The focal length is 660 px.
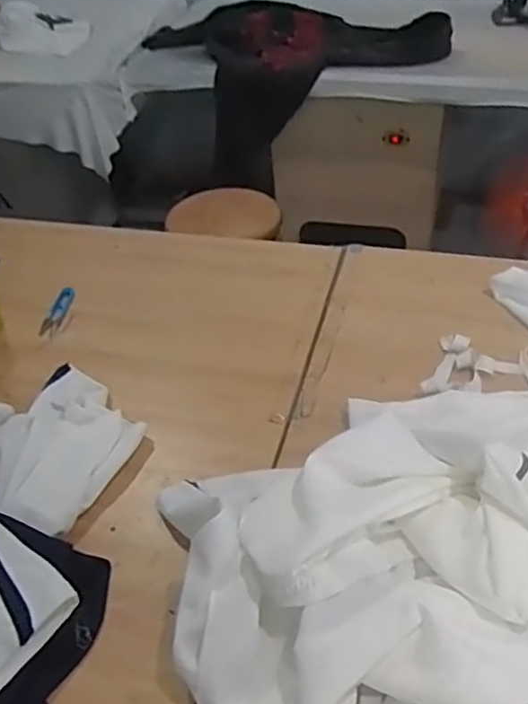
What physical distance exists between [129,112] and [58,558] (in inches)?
61.83

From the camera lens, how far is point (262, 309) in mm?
1108

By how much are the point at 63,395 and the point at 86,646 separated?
368 millimetres

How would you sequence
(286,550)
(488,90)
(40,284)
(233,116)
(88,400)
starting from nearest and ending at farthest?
(286,550) → (88,400) → (40,284) → (488,90) → (233,116)

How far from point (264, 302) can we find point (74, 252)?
364 millimetres

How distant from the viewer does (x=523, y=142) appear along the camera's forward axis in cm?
238.6

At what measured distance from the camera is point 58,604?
690mm

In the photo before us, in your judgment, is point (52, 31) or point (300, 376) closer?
point (300, 376)

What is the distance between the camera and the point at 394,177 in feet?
6.96

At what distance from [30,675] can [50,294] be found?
67.2 cm

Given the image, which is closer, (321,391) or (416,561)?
(416,561)

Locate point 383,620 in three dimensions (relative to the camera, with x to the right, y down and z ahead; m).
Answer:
(0.115, 0.257, 0.604)

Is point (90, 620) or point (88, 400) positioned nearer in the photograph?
point (90, 620)

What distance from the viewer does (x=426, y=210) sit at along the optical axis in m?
2.18

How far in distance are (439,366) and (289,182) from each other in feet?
4.55

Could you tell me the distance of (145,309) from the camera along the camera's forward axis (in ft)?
3.77

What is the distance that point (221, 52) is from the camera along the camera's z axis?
6.142 feet

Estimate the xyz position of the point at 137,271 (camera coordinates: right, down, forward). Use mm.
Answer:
(-220, -136, 1206)

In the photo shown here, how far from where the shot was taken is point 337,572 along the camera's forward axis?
64.8 centimetres

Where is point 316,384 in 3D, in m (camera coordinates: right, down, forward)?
(0.078, 0.051, 0.970)

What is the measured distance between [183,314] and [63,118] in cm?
106.4

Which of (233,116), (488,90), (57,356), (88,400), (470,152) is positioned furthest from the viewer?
(470,152)

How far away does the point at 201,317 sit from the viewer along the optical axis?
1.11 m
